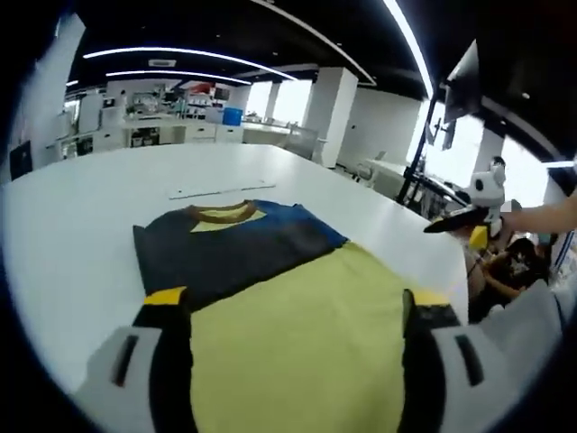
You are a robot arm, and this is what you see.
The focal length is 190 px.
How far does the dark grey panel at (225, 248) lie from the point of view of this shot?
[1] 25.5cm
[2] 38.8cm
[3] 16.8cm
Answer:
1
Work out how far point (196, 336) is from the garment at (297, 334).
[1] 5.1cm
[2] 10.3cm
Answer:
2
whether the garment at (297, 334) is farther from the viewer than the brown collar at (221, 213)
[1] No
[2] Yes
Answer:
1
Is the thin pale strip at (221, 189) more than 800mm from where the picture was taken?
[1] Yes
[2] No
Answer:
2
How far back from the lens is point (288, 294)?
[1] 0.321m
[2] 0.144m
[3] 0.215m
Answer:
3
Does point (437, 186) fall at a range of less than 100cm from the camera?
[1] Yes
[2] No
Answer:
1
